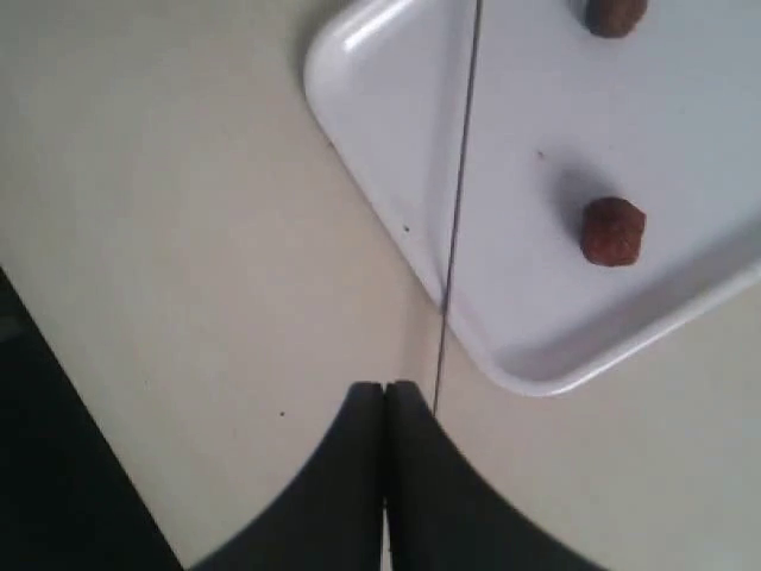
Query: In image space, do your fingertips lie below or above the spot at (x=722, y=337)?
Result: below
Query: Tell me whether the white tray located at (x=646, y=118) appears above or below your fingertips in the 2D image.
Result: above
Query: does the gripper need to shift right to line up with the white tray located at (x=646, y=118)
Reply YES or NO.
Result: YES
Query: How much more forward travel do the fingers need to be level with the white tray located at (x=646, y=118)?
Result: 159mm
